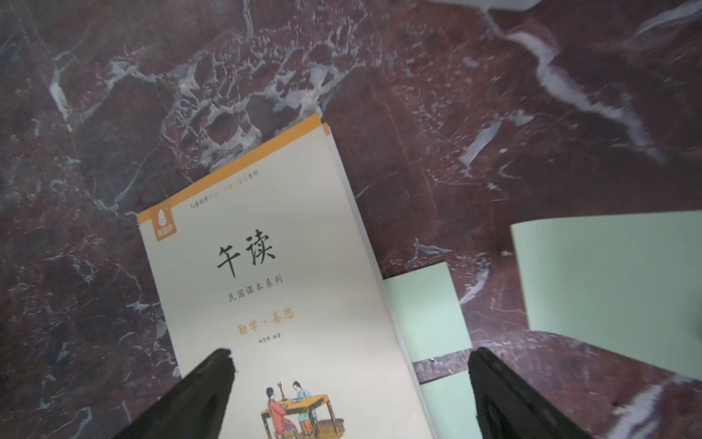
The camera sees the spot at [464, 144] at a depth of 15.9 cm.
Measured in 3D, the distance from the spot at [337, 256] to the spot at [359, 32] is 14.7 cm.
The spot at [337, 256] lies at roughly 16.8 cm from the camera.
